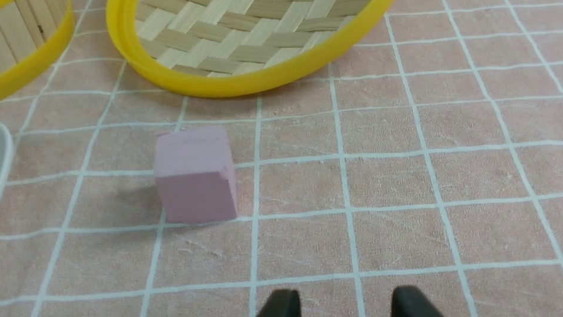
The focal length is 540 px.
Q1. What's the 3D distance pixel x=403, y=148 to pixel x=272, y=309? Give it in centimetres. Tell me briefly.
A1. My estimate is 21.8 cm.

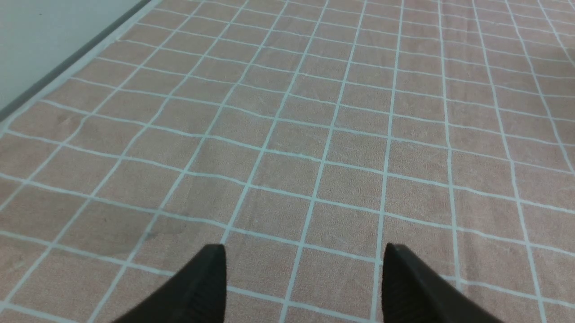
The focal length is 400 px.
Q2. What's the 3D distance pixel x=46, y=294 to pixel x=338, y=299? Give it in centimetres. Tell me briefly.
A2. My estimate is 15.0 cm.

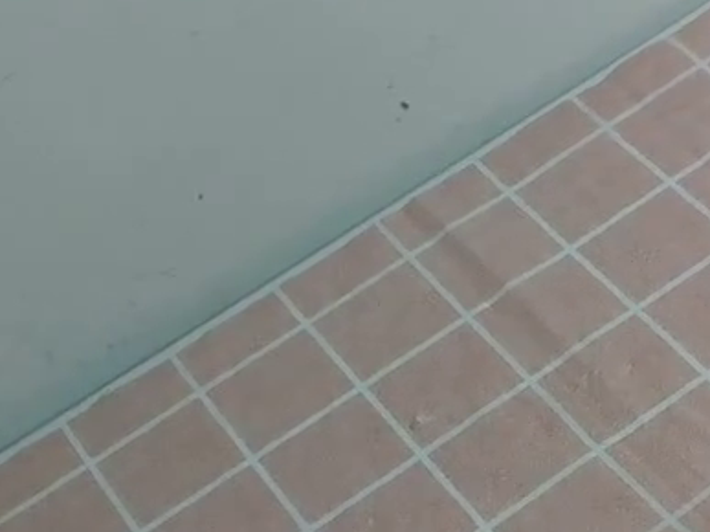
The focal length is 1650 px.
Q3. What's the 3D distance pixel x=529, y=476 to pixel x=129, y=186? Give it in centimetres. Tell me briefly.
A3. My estimate is 17.0 cm.

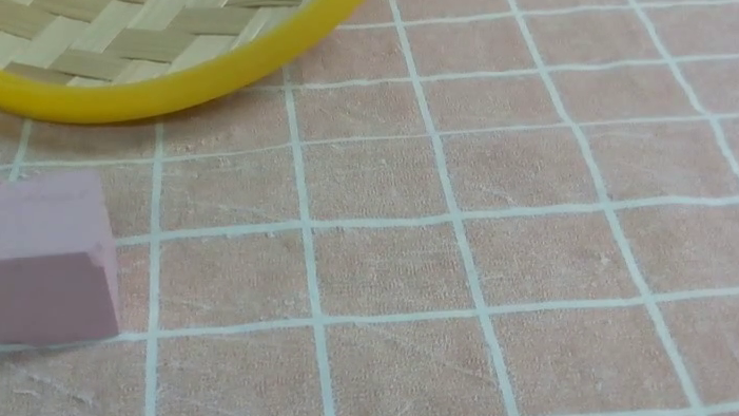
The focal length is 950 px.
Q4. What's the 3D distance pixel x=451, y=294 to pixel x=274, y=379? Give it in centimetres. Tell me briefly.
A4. My estimate is 6.0 cm.

